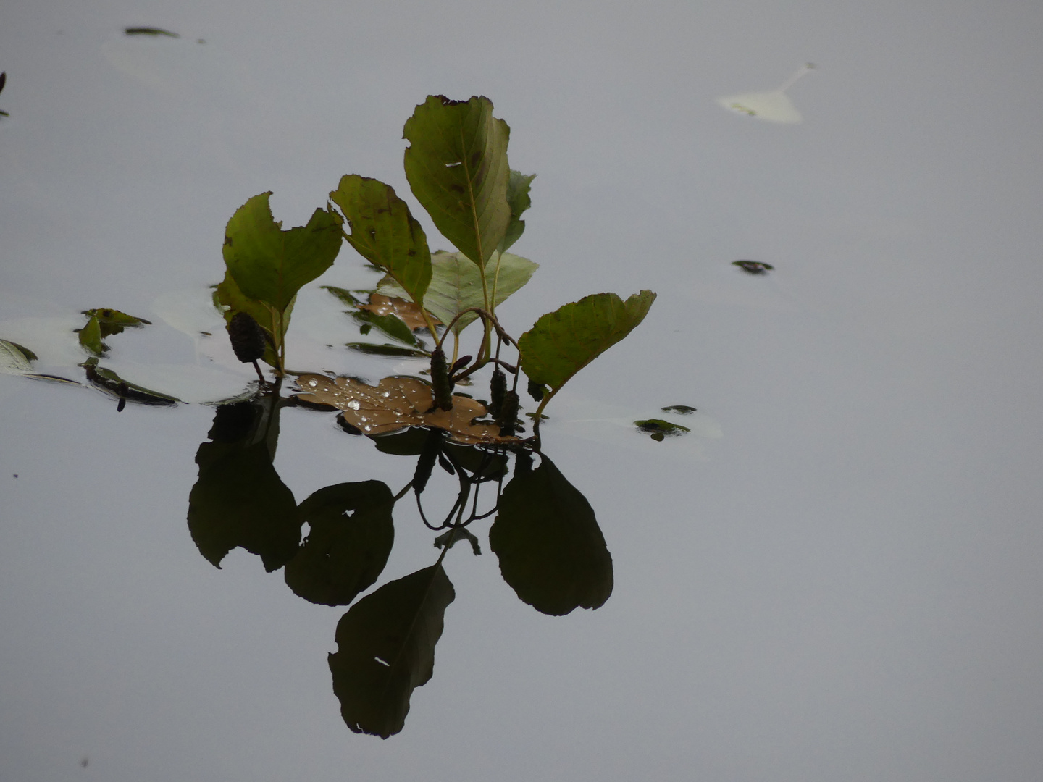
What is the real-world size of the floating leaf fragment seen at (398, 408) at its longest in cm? 9.1 centimeters
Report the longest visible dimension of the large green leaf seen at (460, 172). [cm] 6.9 centimeters
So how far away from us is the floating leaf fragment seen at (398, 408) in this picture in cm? 58.8 centimeters
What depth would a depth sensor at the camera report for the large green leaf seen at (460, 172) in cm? 57.2 centimeters
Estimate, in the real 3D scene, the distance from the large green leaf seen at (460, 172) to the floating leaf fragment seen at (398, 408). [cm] 9.8 centimeters
